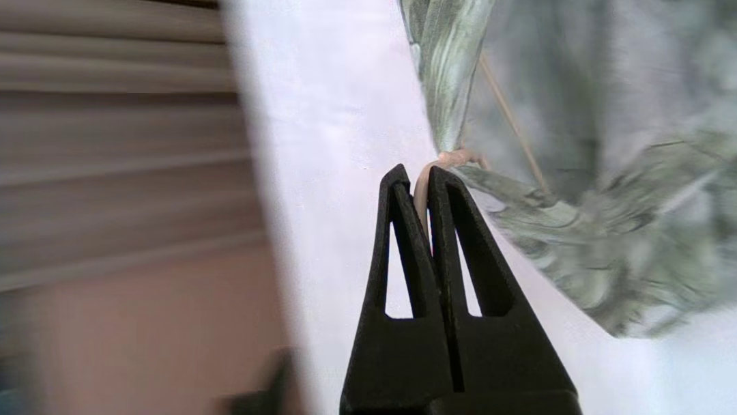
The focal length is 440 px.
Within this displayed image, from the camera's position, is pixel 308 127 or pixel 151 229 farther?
pixel 151 229

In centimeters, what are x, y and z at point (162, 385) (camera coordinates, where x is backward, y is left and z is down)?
(-128.4, 58.4, 50.4)

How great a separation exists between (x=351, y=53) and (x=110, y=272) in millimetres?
1035

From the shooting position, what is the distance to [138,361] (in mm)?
1265

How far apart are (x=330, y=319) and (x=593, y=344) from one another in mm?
486

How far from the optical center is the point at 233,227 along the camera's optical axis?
59.61 inches

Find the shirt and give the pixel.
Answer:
[635, 177]

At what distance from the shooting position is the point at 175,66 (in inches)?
53.72

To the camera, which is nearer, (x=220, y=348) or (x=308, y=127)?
(x=308, y=127)

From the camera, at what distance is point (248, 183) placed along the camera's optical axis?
62.63 inches

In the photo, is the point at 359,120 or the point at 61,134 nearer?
the point at 359,120

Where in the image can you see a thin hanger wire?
(512, 125)

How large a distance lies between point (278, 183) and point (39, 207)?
77.2 cm

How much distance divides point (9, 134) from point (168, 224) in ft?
1.469

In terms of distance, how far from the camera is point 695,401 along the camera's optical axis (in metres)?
0.313

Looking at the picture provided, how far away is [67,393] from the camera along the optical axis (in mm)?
1169

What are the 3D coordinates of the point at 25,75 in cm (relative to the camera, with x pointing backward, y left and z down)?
(-117.8, 89.4, -34.6)

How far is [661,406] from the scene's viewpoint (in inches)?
13.18

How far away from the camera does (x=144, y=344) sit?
4.203 ft
